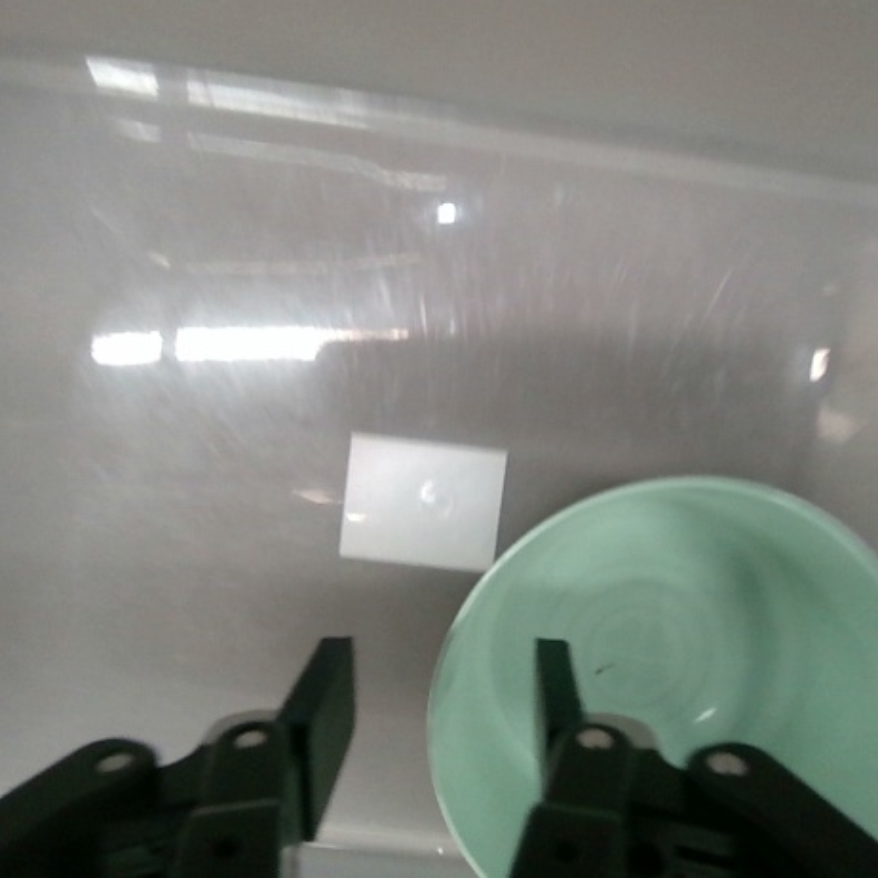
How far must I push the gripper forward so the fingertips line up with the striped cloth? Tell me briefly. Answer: I can't spot any striped cloth.
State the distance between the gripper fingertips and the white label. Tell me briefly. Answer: About 0.06 m.
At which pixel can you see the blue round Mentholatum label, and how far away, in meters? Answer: I can't spot any blue round Mentholatum label.
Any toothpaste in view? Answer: no
